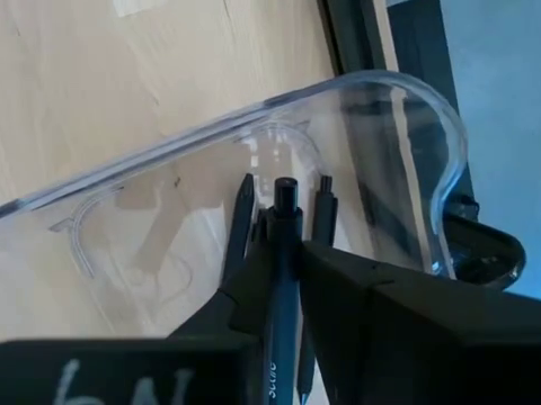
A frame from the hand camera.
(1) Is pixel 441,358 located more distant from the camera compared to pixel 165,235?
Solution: No.
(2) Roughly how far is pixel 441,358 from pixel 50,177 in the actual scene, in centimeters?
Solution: 19.5 cm.
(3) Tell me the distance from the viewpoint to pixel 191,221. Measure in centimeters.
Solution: 19.9 cm.
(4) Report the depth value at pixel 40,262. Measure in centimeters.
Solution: 18.8 cm.
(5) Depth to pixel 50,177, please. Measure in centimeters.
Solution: 18.1 cm.
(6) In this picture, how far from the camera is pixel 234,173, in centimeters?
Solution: 19.9 cm.
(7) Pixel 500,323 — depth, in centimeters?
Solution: 4.4 cm.
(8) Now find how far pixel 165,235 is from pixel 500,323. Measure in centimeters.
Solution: 17.5 cm.
